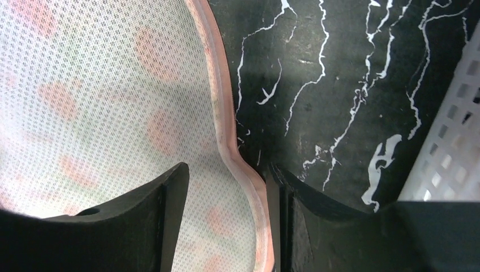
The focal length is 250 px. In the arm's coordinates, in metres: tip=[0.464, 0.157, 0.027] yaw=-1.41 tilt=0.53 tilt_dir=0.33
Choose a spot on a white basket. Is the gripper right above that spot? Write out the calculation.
White basket: pixel (444, 178)
Where the gripper would land: (227, 164)
Error right in the image ~ 0.104 m
Error up in the image ~ 0.012 m (measured parallel to the ground, though from here the point appears below the landing spot)
Image right, in the arm's axes = (cos(yaw), sin(yaw)) = (cos(-1.41), sin(-1.41)) = (0.160, -0.987)
Image up, in the arm's axes = (-sin(yaw), cos(yaw)) = (0.987, 0.160)
Move = error right * image right + error up * image up = 0.104 * (0.160, -0.987) + 0.012 * (0.987, 0.160) = (0.028, -0.101) m
New position = tip + move = (0.464, 0.157) + (0.028, -0.101) = (0.492, 0.056) m
Distance to move = sqrt(0.028**2 + (-0.101)**2) = 0.105 m
Lined up (within 0.02 m)? 0.105 >= 0.02, so no
